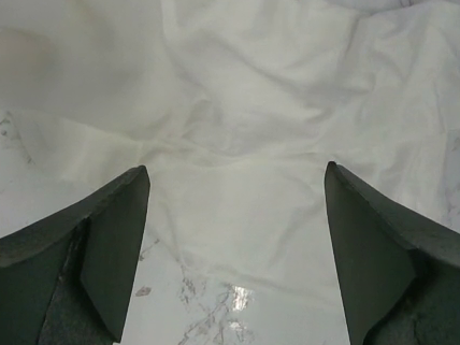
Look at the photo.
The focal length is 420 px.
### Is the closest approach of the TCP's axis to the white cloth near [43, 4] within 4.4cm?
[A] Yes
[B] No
B

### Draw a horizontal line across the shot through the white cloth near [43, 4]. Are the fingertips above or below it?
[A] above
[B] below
B

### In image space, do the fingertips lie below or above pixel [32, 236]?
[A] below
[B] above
B

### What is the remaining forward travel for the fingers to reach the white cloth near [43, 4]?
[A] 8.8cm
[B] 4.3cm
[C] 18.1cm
A

